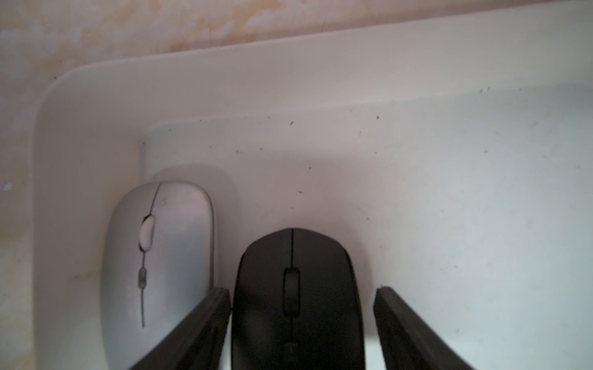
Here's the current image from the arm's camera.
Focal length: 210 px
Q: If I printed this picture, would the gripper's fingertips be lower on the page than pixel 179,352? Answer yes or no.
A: no
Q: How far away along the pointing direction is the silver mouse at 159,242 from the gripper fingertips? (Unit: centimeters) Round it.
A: 1 cm
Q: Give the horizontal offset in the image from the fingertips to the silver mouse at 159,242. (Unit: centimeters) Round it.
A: left by 6 cm
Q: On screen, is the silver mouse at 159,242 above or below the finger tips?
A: above
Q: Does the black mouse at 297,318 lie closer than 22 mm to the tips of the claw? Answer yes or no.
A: yes
